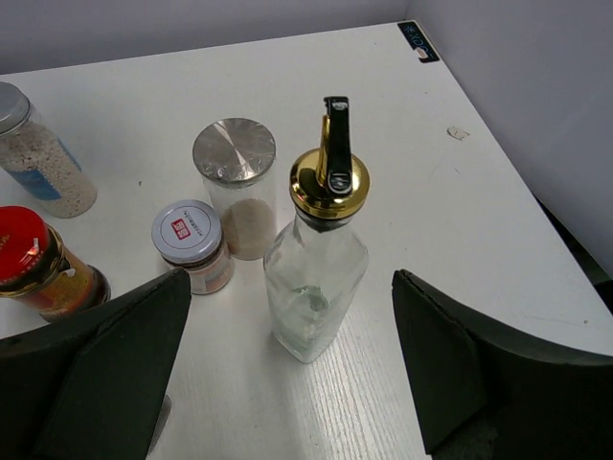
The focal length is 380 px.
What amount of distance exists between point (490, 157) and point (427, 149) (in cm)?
8.9

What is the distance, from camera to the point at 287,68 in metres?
0.588

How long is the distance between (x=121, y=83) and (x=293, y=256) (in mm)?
499

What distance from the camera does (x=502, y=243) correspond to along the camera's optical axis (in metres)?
0.452

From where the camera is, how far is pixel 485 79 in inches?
21.70

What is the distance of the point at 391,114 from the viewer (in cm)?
54.8

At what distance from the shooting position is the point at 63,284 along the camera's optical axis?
321 millimetres

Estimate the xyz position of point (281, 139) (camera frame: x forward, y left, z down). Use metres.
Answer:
(0.516, 0.035, -0.132)

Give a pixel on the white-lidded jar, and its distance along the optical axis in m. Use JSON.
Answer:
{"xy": [189, 244], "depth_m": 0.328}

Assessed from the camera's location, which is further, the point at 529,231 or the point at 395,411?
the point at 529,231

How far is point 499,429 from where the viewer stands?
6.9 centimetres

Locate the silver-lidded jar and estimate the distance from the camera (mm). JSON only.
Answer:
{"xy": [237, 182], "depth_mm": 297}

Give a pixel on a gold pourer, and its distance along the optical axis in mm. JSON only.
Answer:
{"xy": [316, 278], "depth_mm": 219}

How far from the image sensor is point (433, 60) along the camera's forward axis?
0.613 meters

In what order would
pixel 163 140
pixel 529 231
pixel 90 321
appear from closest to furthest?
pixel 90 321, pixel 529 231, pixel 163 140

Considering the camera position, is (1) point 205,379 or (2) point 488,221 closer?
(1) point 205,379

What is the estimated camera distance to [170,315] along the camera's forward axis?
0.415 feet

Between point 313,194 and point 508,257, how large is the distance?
0.375 meters

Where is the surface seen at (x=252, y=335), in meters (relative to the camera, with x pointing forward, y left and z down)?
(0.387, 0.056, 0.103)

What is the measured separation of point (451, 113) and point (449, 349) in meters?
0.539

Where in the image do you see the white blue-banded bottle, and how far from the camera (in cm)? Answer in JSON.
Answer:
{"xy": [37, 162], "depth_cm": 36.7}

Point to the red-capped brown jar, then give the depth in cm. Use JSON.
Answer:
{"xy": [34, 264], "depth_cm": 27.8}
